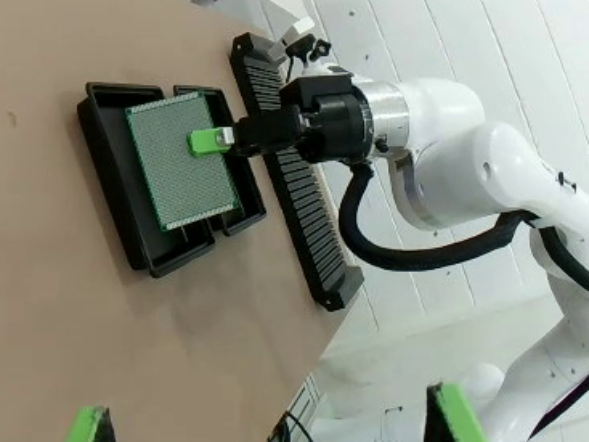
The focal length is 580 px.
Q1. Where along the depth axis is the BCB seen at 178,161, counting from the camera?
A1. 21.2 inches

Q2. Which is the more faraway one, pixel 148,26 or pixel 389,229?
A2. pixel 389,229

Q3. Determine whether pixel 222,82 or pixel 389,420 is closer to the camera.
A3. pixel 222,82

